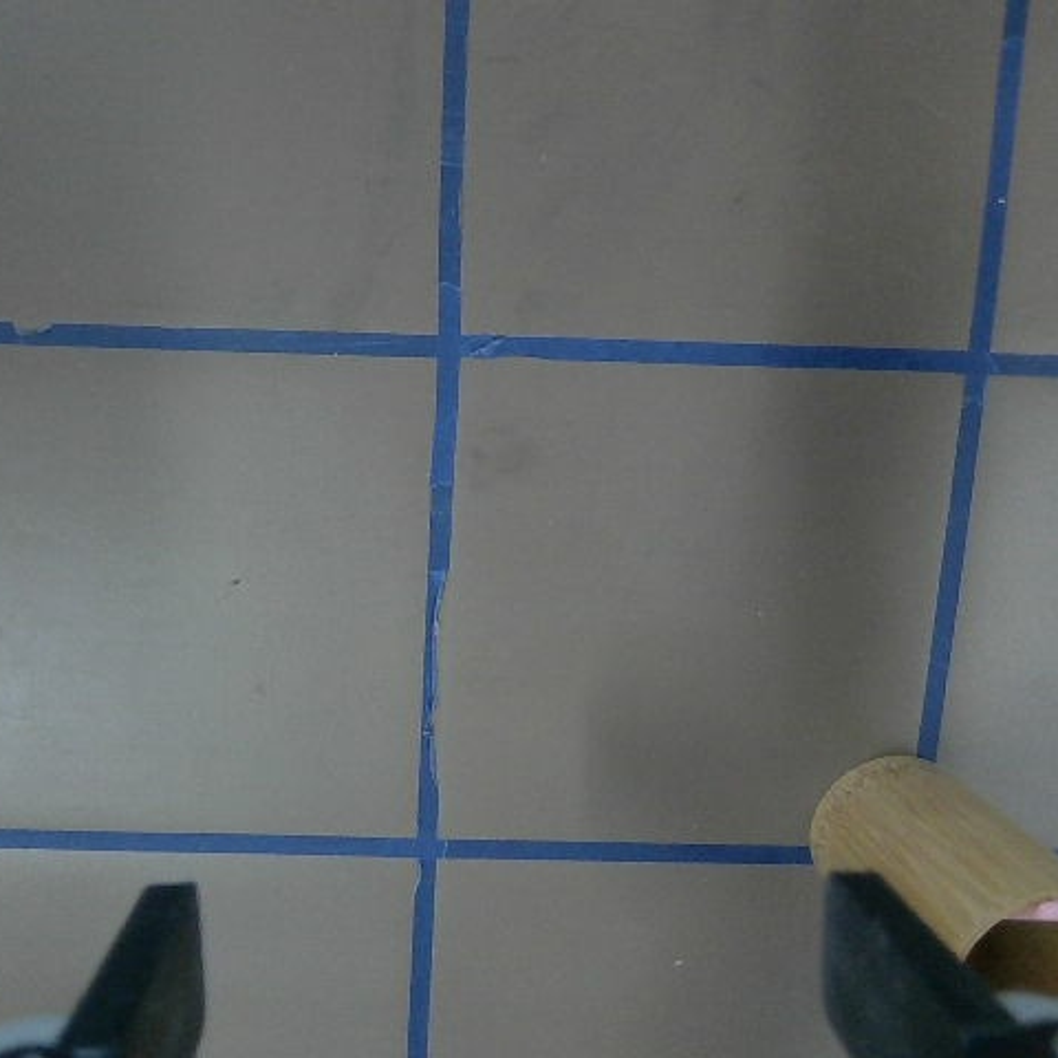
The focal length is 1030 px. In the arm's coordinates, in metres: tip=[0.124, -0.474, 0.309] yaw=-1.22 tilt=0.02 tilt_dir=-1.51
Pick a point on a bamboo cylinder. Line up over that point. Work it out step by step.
Bamboo cylinder: pixel (898, 821)
Going straight down, the gripper lands at: (445, 575)
Offset right in the picture ≈ 0.194 m
Offset up in the picture ≈ -0.105 m
Picture right, in the arm's axes = (cos(yaw), sin(yaw)) = (cos(-1.22), sin(-1.22)) = (0.344, -0.939)
Picture up, in the arm's axes = (-sin(yaw), cos(yaw)) = (0.939, 0.344)
Move = offset right × picture right + offset up × picture up = 0.194 × (0.344, -0.939) + (-0.105) × (0.939, 0.344) = (-0.032, -0.218) m
Goal = tip + move = (0.124, -0.474) + (-0.032, -0.218) = (0.092, -0.692) m
Length of the move = √((-0.032)² + (-0.218)²) = 0.220 m
Lined up before moving (within 0.02 m)? 0.220 ≥ 0.02, so no
